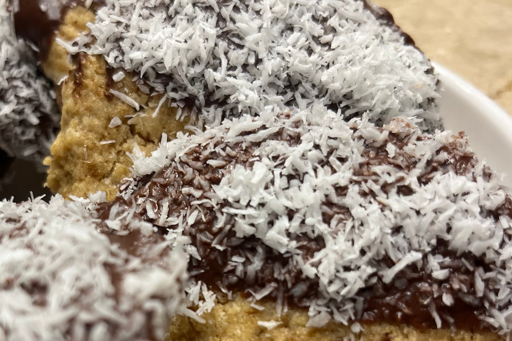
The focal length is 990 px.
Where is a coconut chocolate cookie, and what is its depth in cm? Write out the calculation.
Pixel: (229, 65)
Opposite edges: (65, 96), (407, 36)
Span in the image = sqrt((407 - 65)^2 + (96 - 36)^2) = 347 px
Real span ≈ 5.3 cm
Distance from the camera = focal length * real span / span in the image = 990 * 5.3 / 347 = 15.1 cm
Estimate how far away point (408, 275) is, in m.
0.124
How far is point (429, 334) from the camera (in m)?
0.125
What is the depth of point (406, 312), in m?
0.124
